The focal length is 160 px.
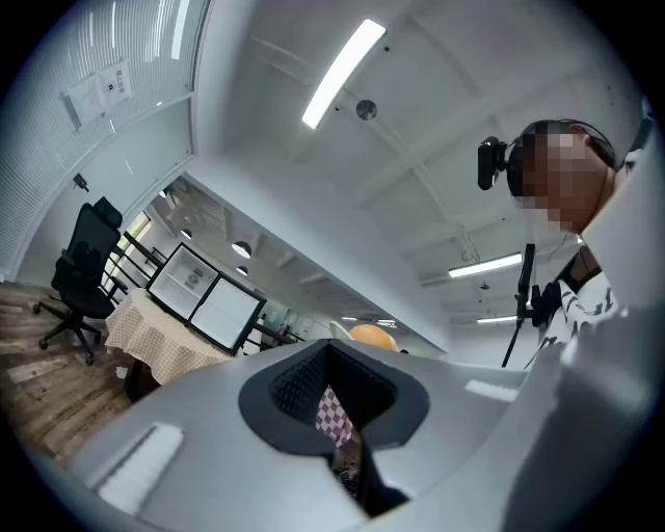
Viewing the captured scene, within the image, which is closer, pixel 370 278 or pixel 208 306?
pixel 208 306

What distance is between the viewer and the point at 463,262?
9.297ft

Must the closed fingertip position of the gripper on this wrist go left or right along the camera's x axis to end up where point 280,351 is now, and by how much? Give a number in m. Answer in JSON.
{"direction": "left", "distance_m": 0.039}

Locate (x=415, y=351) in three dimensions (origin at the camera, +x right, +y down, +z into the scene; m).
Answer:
(2.904, 3.000, 4.623)

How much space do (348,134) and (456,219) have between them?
7.646 ft

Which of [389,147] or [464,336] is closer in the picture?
[389,147]

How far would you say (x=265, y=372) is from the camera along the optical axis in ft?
0.205

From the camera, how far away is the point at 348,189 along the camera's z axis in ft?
9.456

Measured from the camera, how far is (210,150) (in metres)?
1.700

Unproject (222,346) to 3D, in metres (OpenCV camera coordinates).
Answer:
(-0.716, 0.543, 0.852)

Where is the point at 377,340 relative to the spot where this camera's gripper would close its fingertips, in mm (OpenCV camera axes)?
(57, 51, 90)

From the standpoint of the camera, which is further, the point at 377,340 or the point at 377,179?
the point at 377,179

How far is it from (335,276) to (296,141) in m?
2.397

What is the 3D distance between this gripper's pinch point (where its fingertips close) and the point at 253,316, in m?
1.079

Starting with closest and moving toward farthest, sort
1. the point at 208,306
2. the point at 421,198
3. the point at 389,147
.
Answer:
the point at 208,306 → the point at 389,147 → the point at 421,198

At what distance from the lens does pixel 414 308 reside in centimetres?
344.6

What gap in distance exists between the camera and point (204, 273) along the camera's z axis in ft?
3.692

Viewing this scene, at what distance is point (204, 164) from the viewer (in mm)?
1755

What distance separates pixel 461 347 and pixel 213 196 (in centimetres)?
715.3

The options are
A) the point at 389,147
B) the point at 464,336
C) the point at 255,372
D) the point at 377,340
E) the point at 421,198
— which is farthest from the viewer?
the point at 464,336

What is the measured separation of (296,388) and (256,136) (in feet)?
11.755

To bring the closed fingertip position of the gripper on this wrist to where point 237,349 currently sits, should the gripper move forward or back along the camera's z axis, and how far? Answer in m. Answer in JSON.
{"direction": "forward", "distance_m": 0.776}

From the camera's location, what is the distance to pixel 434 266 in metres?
3.335

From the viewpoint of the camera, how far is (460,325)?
4199mm

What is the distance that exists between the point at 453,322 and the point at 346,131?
6192 millimetres

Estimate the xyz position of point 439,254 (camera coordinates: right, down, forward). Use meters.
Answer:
(2.368, -0.238, 3.035)

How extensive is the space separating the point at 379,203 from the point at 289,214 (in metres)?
1.721
